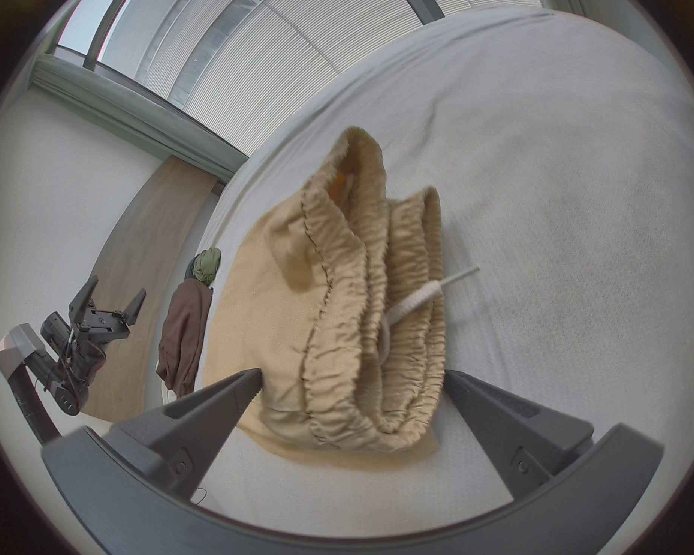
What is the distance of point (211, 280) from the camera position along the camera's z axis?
457 mm

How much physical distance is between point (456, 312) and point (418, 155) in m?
0.134

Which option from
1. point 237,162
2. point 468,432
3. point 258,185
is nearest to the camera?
point 468,432

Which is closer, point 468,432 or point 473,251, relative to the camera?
point 468,432

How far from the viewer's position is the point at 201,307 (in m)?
0.398

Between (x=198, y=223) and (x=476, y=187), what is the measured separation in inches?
52.04

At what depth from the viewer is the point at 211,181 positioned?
108.1 cm

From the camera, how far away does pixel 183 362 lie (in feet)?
1.163

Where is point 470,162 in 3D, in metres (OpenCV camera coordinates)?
(0.087, -0.080, 0.109)

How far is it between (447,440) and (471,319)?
0.199 ft

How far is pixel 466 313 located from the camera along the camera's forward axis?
0.285 ft

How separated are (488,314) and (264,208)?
381mm

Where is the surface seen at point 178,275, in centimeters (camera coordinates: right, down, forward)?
(-86.9, -0.7, 81.6)

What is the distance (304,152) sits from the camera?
1.100ft

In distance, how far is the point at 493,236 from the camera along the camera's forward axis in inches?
3.48

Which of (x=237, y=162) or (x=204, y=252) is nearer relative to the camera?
(x=204, y=252)

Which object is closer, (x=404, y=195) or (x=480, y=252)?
(x=480, y=252)

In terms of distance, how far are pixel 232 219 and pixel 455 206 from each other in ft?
1.966

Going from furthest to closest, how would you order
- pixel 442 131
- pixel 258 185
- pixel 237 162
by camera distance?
pixel 237 162 > pixel 258 185 > pixel 442 131

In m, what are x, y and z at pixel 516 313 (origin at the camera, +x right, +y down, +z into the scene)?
(0.078, 0.017, 0.071)

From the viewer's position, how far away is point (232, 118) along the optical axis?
880 millimetres

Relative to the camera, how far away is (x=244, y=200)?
0.504 meters
